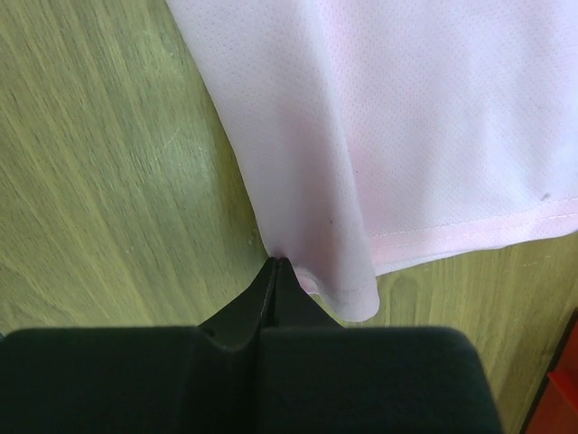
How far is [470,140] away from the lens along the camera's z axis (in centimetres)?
12.5

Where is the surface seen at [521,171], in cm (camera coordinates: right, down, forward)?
(8.7, -1.8, 13.3)

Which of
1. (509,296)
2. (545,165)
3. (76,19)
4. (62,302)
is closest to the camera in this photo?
(76,19)

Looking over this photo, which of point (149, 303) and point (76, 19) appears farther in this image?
point (149, 303)

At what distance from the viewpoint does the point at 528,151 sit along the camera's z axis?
5.07 inches

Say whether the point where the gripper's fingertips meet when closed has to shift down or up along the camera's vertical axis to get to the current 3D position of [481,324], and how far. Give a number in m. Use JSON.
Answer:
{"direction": "down", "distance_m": 0.036}

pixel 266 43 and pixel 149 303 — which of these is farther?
pixel 149 303

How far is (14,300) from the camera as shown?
0.153 m

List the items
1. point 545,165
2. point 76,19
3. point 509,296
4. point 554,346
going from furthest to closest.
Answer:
point 554,346 > point 509,296 > point 545,165 > point 76,19

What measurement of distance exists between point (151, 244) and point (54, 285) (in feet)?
0.161

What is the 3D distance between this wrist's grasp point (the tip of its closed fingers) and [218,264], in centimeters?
2.5

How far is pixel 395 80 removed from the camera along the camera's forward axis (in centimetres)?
11.3

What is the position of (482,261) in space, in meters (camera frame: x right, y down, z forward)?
(0.088, 0.020, 0.162)

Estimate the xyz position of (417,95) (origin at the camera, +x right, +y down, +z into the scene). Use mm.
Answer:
(42, -41, 116)

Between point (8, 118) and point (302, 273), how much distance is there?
0.380 ft

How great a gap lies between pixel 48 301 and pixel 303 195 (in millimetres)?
124

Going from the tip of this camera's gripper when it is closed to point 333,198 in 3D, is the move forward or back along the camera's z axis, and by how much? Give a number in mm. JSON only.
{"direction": "back", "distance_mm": 24}

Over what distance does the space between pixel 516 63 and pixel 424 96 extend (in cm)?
3.0

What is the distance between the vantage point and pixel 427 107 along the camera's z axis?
0.387ft

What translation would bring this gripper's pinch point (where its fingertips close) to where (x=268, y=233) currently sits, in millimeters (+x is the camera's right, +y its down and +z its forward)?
(-3, -14, -8)

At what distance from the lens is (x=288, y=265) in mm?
134

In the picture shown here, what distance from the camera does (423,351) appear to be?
0.106ft

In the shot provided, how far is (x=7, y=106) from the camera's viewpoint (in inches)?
4.37

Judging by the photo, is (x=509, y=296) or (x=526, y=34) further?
(x=509, y=296)

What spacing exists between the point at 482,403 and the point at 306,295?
7.3 cm

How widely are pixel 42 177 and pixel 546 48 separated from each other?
0.174 meters

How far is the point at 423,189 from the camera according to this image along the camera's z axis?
0.134 m
